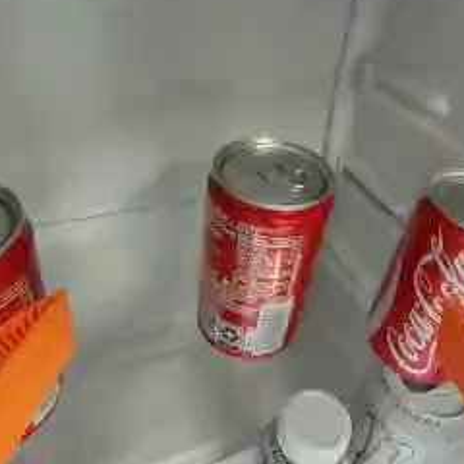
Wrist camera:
distance from camera to the pale can at pixel (397, 455), in millimetres?
Answer:
272
Is the red can at pixel (260, 248) more than 100 mm wide, edge to edge? Reply YES or NO.
Answer:
NO.
How long do you think the red can at pixel (260, 248) is, in millimetres?
Answer:
104
